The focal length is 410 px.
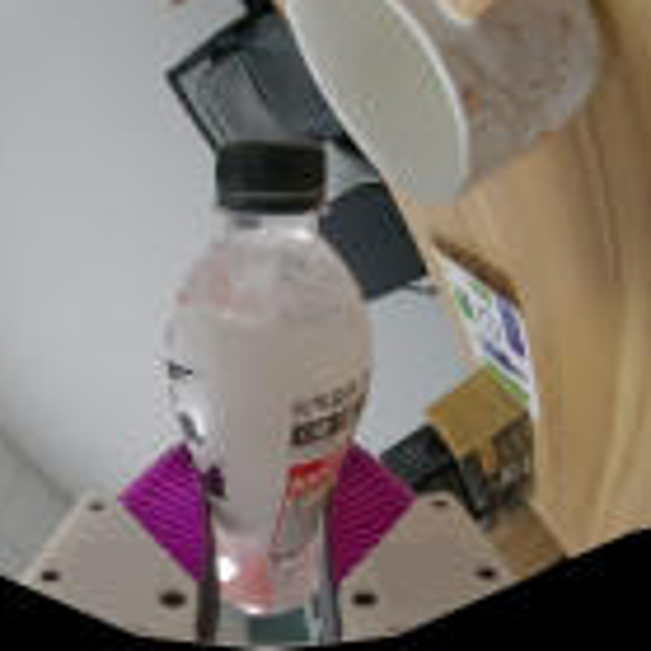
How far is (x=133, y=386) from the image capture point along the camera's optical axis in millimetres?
1627

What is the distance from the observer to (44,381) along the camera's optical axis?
1.522 m

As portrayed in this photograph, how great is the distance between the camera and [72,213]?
4.212 ft

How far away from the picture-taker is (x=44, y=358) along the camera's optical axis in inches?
58.25

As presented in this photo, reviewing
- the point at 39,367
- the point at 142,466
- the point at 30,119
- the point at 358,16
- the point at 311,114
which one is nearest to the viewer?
the point at 358,16

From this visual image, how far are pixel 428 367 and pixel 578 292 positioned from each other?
69.33 inches

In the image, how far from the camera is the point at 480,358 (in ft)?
1.602

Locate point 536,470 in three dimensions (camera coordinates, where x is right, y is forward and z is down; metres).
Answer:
(0.296, 0.483, 0.205)

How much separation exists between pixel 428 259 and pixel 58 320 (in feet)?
5.091

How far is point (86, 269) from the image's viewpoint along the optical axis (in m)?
1.383

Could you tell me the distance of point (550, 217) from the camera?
0.665 feet

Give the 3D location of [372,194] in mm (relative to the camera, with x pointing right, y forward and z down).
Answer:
(153, 1224, -402)

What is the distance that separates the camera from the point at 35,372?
1.493 metres

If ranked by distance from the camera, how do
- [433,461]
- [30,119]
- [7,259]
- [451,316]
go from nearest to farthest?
[433,461]
[451,316]
[30,119]
[7,259]

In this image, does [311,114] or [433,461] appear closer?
[433,461]

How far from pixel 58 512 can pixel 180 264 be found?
1.558 meters

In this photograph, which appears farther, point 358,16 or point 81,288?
point 81,288

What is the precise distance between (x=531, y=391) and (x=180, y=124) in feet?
4.522

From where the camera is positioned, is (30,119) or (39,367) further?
(39,367)

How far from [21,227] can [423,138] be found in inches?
65.65

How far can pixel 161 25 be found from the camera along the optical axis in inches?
42.63

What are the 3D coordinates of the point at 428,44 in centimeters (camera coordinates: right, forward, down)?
(2.4, 6.9, -5.8)

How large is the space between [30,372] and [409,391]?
178.4cm
